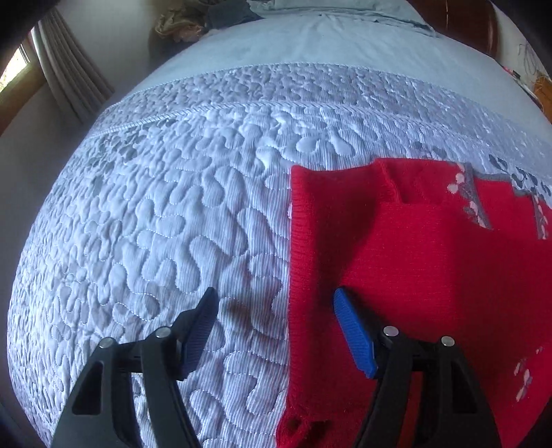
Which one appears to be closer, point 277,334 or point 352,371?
point 352,371

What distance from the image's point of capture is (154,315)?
121 mm

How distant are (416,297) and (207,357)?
0.129 meters

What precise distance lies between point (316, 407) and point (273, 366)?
3.5 cm

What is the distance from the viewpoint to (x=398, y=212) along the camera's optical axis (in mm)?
124

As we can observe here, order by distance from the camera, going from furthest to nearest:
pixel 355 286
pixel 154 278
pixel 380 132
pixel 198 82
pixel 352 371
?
pixel 198 82 > pixel 380 132 > pixel 154 278 > pixel 355 286 > pixel 352 371

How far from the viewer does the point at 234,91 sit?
241 millimetres

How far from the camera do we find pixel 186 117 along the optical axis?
228 millimetres

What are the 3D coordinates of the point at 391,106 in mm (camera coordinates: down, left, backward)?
(-158, -142, -196)

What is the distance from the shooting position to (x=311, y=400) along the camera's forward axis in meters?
0.084

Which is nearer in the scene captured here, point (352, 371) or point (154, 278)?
point (352, 371)

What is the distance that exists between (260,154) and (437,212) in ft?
0.486

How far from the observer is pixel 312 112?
19.7cm

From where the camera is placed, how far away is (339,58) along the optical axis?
0.277 metres

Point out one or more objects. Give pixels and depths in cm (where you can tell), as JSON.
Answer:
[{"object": "curtain", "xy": [72, 79]}, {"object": "plain light sheet", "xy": [328, 37]}, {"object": "small red knit sweater", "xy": [431, 261], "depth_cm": 10.3}, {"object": "grey quilted bedspread", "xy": [165, 220], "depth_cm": 15.4}, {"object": "brown headboard", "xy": [462, 24]}]

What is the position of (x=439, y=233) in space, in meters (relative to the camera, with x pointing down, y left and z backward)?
(-0.001, -0.107, -0.108)

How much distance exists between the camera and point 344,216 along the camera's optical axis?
4.89 inches

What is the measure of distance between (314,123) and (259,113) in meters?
0.064
